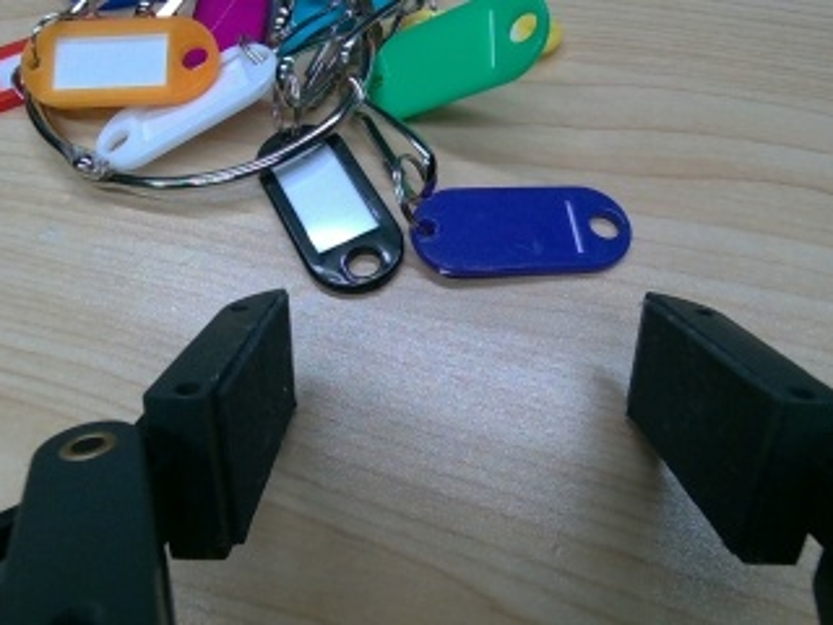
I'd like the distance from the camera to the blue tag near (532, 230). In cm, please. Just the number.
12.3
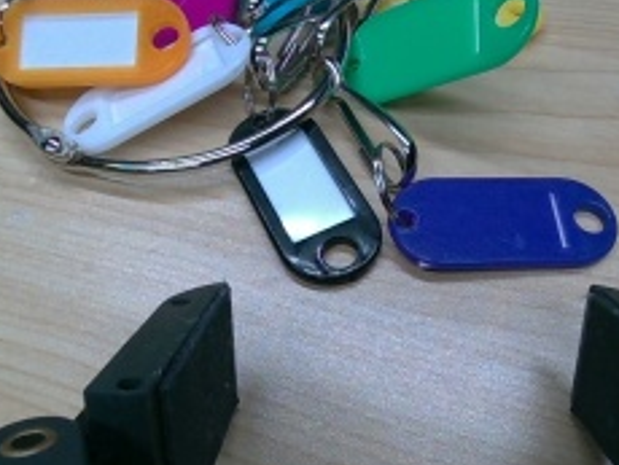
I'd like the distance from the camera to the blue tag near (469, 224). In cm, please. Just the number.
12.2
